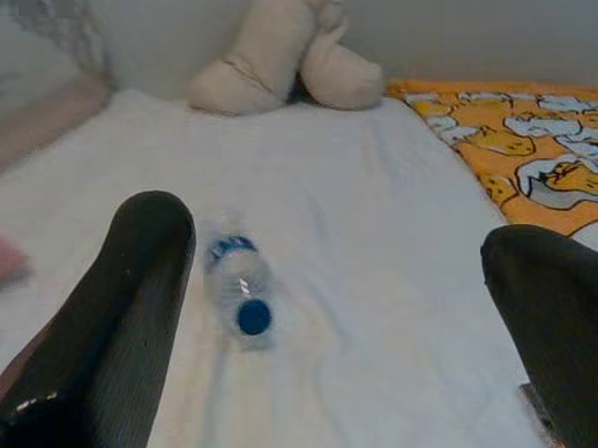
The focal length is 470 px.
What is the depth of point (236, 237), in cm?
47.2
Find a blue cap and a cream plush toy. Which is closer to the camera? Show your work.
Blue cap: at (253, 316), depth ≈ 39.0 cm
Cream plush toy: at (293, 27), depth ≈ 106.3 cm
Depths: 39.0 < 106.3
Closer: blue cap
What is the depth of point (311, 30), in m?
1.08
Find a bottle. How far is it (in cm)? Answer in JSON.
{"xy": [238, 273], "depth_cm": 42.3}
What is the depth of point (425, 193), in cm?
69.1
